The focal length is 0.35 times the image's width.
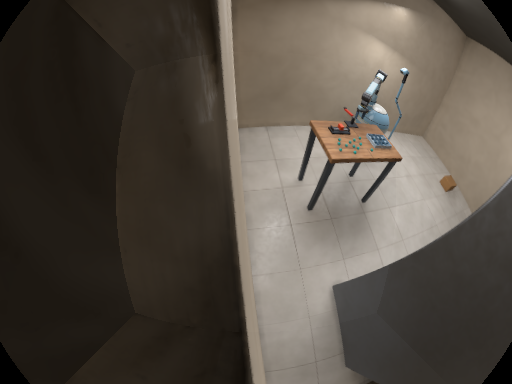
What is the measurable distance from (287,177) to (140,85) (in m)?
2.020

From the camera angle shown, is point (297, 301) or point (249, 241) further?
point (249, 241)

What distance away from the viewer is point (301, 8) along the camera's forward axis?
1212mm

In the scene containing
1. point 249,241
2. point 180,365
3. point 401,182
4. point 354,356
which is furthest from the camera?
point 401,182

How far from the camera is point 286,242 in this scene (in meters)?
1.610

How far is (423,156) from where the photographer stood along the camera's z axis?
2.470 meters

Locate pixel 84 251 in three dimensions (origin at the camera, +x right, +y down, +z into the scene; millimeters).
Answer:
(-73, 25, 48)

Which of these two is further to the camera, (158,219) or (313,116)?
(313,116)

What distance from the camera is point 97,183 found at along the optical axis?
0.062 m

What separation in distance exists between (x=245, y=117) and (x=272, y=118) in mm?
410

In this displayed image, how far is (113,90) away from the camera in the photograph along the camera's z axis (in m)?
0.067

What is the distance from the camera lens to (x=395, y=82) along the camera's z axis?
194.0 centimetres

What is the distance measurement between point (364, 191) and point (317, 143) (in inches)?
38.34

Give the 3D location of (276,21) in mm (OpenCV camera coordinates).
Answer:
(234, -1943, 1366)

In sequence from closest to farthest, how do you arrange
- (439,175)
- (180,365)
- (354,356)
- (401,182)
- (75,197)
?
(75,197), (180,365), (354,356), (401,182), (439,175)

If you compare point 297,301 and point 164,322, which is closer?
point 164,322

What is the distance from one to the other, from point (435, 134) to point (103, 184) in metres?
5.088

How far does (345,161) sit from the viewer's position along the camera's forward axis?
118.2cm

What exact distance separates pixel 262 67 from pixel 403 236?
8.867ft

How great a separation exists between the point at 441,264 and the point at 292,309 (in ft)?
3.940

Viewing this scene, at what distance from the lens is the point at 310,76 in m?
1.998

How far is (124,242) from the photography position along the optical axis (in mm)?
79

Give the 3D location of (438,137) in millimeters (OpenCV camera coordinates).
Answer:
(4204, -1255, 2422)
